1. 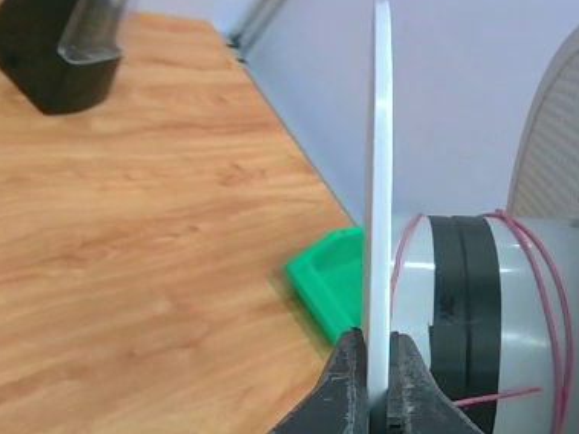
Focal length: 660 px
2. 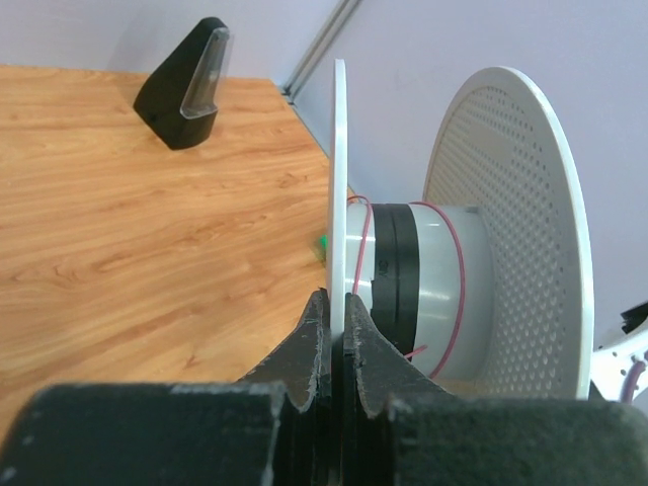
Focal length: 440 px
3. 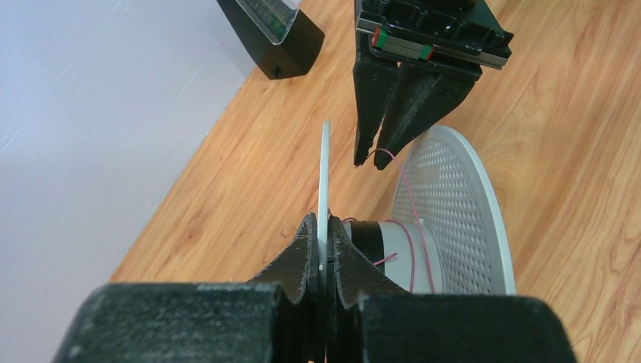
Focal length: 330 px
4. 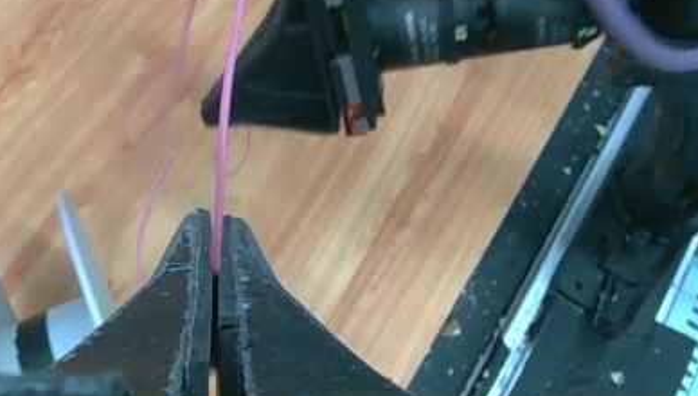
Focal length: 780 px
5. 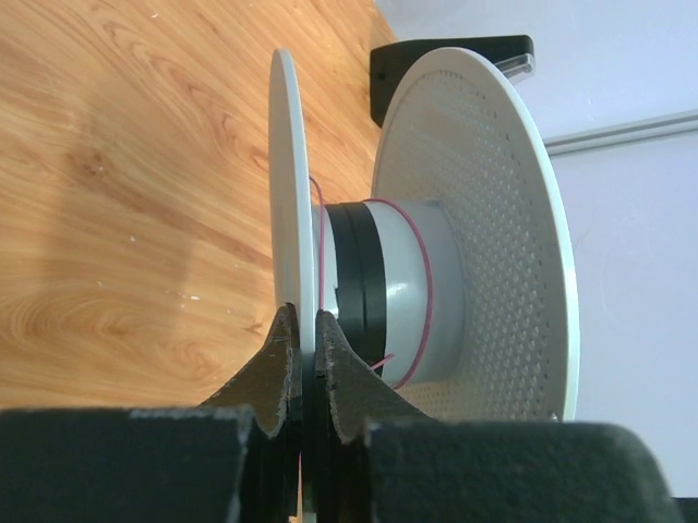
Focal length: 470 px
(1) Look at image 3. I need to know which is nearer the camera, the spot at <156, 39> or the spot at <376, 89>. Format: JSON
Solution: {"result": "spot at <376, 89>"}
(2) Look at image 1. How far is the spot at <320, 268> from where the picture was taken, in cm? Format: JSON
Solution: {"result_cm": 78.6}
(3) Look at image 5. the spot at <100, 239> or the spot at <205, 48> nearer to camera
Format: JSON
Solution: {"result": "spot at <100, 239>"}
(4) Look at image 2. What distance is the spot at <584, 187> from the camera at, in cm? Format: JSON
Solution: {"result_cm": 74.0}
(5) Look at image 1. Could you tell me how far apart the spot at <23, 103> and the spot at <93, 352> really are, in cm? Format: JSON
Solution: {"result_cm": 27.9}
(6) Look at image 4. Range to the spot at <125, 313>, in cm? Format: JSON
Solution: {"result_cm": 9.4}
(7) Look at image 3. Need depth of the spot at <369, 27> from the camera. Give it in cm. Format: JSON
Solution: {"result_cm": 15.8}
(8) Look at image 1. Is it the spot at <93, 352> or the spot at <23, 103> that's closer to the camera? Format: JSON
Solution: {"result": "spot at <93, 352>"}
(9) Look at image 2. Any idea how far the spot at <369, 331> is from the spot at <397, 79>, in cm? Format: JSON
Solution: {"result_cm": 89.9}
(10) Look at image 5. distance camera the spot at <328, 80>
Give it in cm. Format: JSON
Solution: {"result_cm": 56.2}
